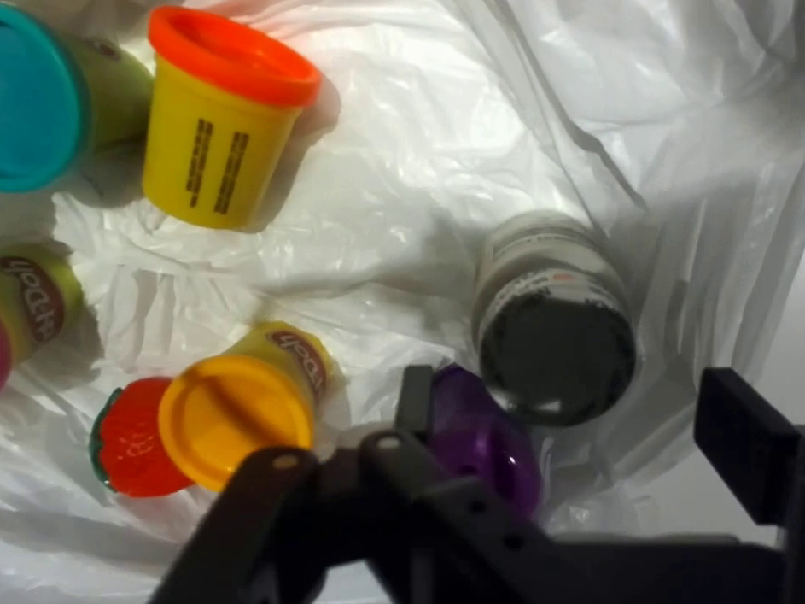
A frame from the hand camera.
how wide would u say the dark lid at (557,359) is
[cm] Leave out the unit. 3.8
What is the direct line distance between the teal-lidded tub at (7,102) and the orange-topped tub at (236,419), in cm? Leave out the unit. 11.2
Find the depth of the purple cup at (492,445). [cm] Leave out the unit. 19.5
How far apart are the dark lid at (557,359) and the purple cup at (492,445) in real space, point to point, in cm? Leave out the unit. 5.1
